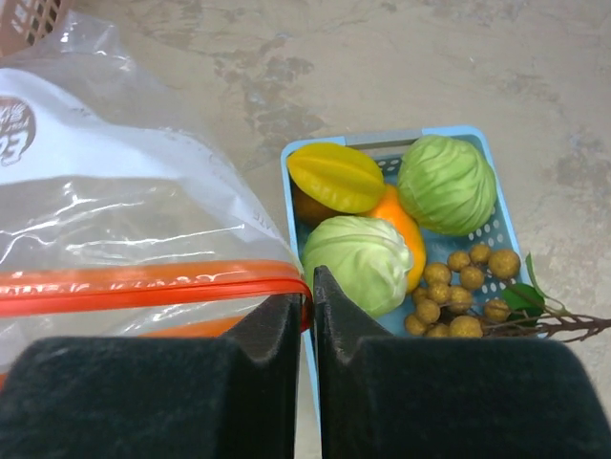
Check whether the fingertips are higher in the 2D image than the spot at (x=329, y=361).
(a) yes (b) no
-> a
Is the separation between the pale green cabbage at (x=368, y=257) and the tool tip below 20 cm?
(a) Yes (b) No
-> a
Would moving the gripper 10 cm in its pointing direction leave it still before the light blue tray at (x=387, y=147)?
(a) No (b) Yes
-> b
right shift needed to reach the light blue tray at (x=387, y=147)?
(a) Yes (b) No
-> a
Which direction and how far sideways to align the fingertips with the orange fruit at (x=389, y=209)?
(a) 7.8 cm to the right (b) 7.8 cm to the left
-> a
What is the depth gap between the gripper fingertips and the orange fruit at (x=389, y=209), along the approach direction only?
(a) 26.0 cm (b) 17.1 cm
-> b
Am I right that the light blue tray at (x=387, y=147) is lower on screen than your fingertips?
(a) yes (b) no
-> b
